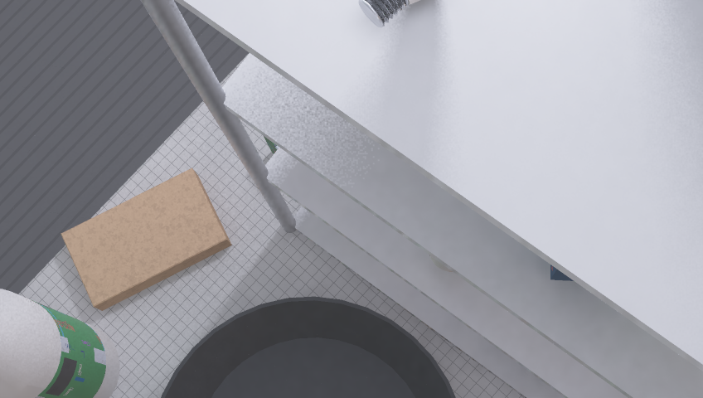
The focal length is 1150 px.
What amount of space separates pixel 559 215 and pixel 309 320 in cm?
49.7

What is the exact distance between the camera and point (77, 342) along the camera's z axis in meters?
0.82

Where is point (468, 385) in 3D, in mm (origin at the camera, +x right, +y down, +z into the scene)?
(92, 147, 904)

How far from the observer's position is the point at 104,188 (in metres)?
1.68

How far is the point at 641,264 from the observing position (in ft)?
1.37

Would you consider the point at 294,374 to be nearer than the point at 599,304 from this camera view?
No

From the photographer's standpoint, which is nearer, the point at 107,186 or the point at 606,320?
the point at 606,320

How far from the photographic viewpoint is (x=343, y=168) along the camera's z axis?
1.979 ft

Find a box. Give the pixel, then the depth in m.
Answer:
[146, 240], 0.922 m

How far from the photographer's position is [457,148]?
1.420 feet

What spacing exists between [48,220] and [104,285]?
31.42 inches

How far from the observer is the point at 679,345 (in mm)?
411

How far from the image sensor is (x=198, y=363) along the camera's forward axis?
0.89 metres

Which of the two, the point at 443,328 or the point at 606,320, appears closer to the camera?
the point at 606,320

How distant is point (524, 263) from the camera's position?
23.04 inches

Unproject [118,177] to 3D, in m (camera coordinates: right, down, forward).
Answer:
(-0.340, -0.031, 1.682)

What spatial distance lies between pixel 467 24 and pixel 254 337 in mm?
508

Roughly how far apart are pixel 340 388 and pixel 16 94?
1.00m
